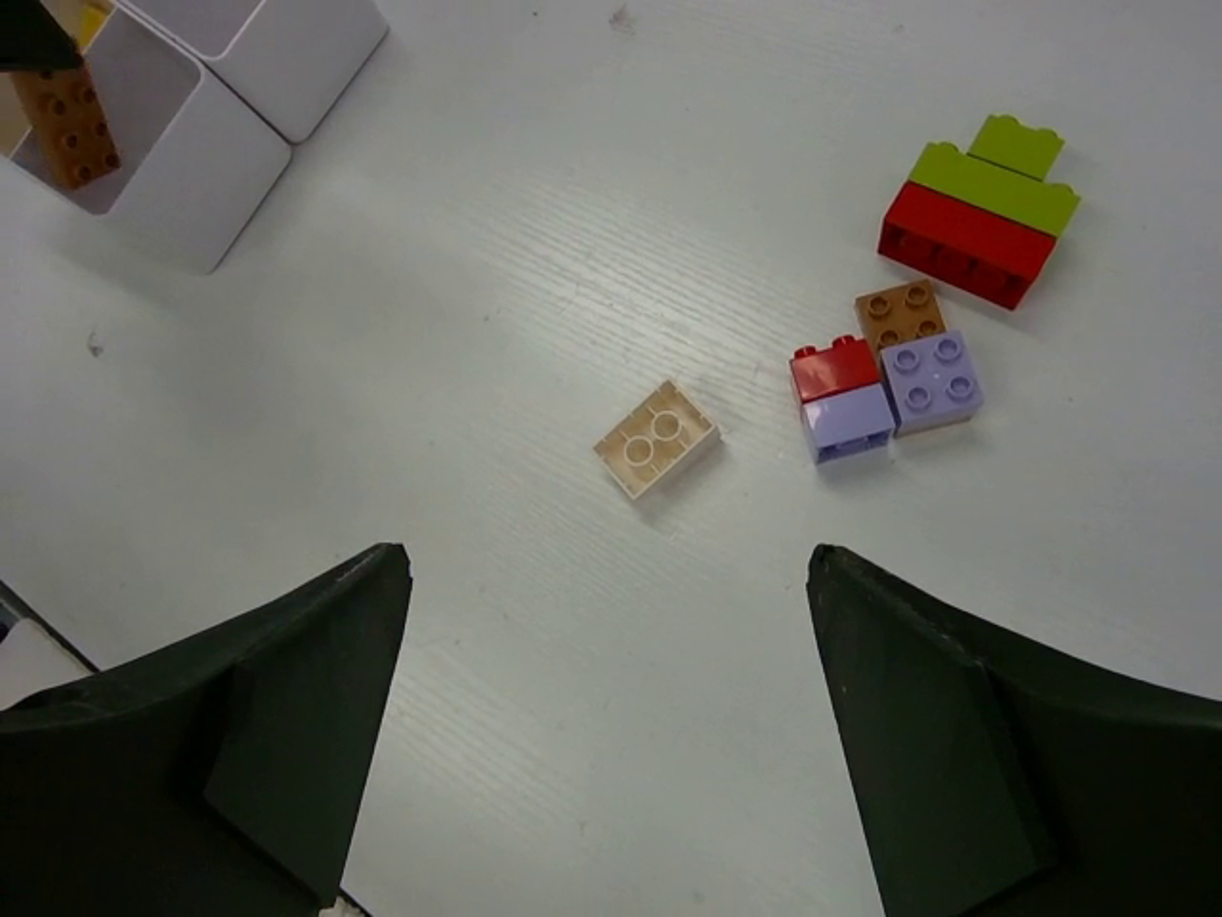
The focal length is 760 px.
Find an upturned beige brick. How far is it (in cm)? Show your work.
Pixel: (659, 438)
Opposite edges: (611, 476), (697, 407)
Apparent span = √((697 − 611)² + (476 − 407)²) = 110 px
Real span ≈ 4.8 cm
Distance = focal length × real span ÷ apparent span = 760 × 4.8 ÷ 110 = 33.2 cm
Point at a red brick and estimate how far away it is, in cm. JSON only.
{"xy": [965, 239], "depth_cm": 29.6}
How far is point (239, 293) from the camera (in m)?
0.42
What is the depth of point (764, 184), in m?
0.36
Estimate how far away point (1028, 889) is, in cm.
7.2
